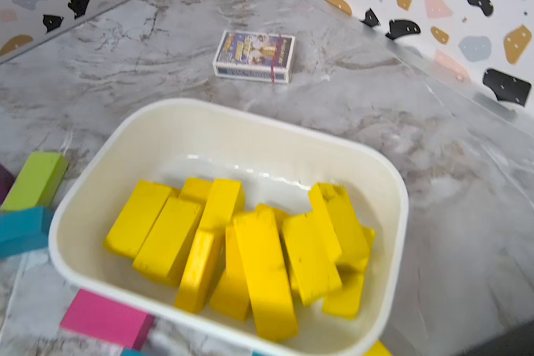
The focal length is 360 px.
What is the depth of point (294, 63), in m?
0.43
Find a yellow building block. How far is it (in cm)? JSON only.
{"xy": [148, 198], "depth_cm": 29.7}
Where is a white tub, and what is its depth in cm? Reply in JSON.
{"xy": [184, 139], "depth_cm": 33.7}
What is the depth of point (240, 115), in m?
0.31
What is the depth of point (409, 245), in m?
0.32
